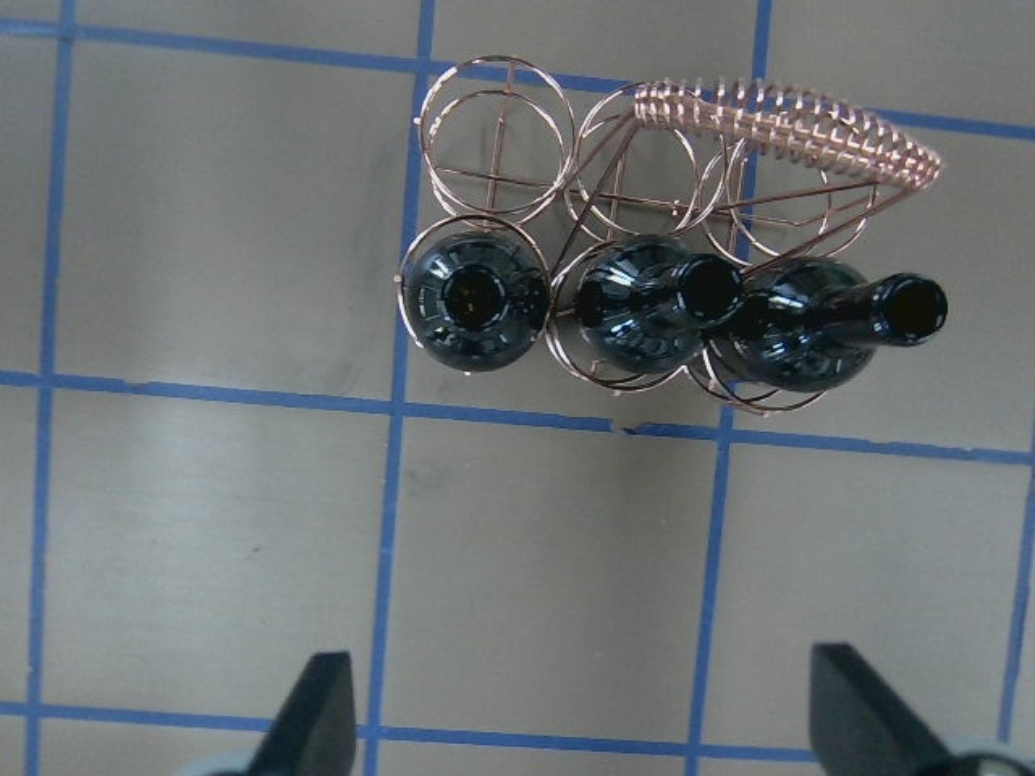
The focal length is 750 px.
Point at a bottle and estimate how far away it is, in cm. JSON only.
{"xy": [652, 295], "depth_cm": 33.3}
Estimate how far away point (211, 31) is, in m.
0.509
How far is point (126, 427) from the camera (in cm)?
52.4
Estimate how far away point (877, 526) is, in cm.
55.1
